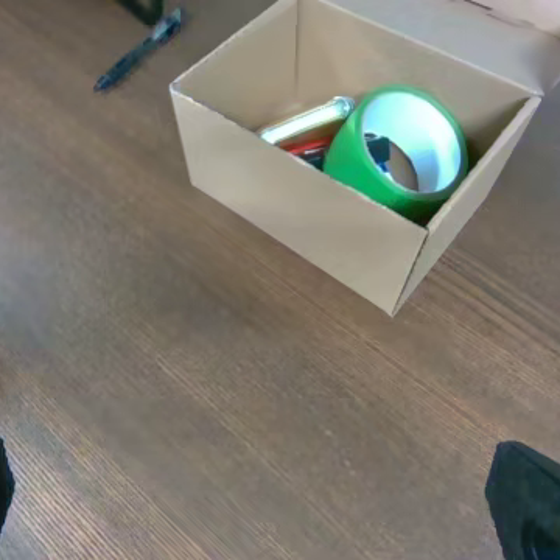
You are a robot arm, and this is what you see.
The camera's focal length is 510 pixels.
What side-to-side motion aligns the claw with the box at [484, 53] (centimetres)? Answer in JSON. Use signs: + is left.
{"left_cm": -15.6}

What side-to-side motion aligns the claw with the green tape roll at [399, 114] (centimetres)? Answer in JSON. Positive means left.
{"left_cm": -10.6}

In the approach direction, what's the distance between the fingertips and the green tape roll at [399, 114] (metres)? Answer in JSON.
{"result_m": 0.313}

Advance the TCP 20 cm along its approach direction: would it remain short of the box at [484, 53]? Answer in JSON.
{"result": true}

